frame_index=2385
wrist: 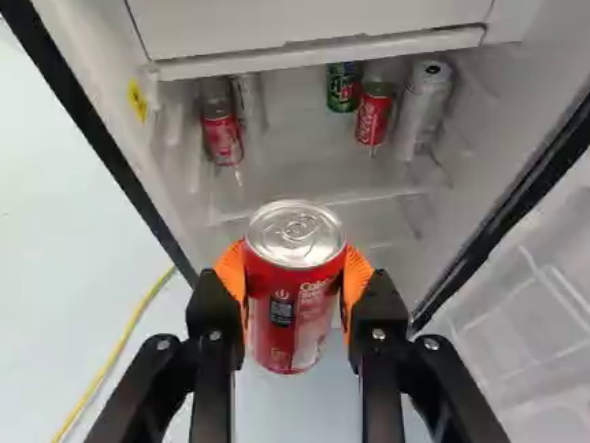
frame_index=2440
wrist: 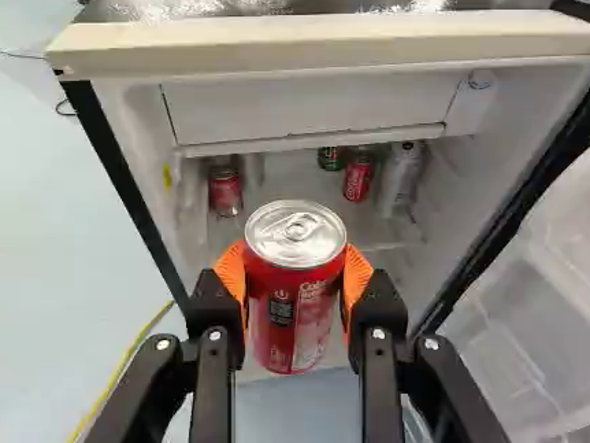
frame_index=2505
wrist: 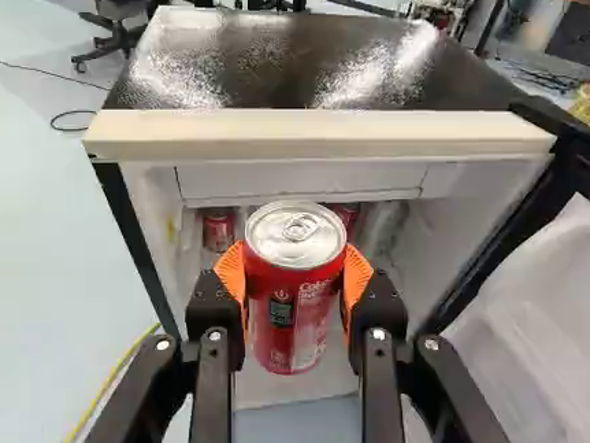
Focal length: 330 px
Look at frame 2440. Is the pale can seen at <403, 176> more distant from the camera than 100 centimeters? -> No.
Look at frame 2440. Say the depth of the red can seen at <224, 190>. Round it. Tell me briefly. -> It's roughly 59 centimeters from the lens.
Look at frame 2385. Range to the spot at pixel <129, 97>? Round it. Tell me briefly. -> That's 27 centimeters.
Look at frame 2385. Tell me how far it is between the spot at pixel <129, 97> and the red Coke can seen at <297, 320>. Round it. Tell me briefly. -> My estimate is 24 centimeters.
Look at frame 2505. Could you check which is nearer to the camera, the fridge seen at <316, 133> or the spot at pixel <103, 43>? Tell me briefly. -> The fridge seen at <316, 133>, it seems.
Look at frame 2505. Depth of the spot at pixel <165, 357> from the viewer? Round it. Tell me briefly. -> About 12 centimeters from the camera.
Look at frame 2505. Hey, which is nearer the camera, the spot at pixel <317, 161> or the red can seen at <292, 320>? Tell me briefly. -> The closer one is the red can seen at <292, 320>.
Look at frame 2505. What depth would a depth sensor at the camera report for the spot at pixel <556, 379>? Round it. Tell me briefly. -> 33 centimeters, roughly.
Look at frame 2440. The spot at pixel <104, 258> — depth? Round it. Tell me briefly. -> Depth: 102 centimeters.
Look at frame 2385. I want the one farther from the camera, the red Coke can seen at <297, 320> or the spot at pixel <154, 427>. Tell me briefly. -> The red Coke can seen at <297, 320>, by depth.
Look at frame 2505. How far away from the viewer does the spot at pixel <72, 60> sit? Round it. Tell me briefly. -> Its depth is about 192 centimeters.
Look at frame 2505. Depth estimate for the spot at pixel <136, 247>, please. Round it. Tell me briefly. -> Around 35 centimeters.
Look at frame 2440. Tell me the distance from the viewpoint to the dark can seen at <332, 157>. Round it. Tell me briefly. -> Estimated at 70 centimeters.
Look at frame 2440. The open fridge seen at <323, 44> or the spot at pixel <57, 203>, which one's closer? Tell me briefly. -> The open fridge seen at <323, 44> is in front.
